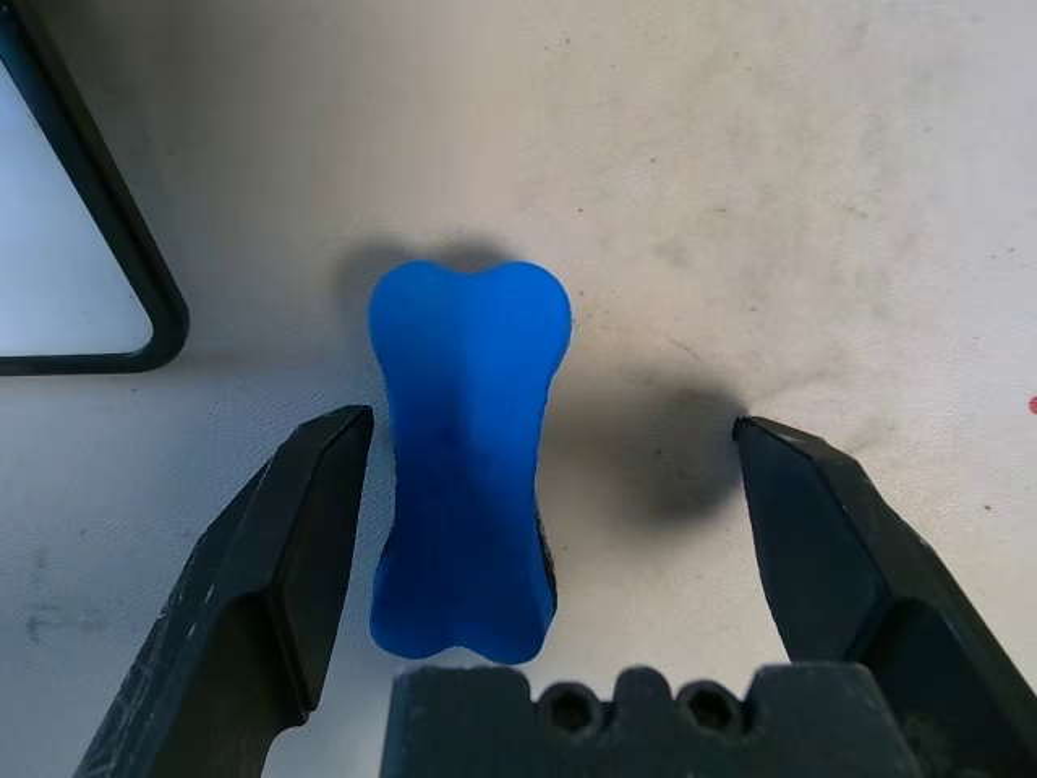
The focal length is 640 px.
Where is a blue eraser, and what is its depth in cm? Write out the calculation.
Pixel: (467, 472)
Endpoints: (469, 273), (469, 650)
Size in the image = 650 - 273 = 377 px
Real size ≈ 7.0 cm
Distance = focal length · real size / size in the image = 640 · 7.0 / 377 = 11.9 cm
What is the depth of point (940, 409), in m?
0.130
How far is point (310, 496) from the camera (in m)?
0.087
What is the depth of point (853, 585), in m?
0.082
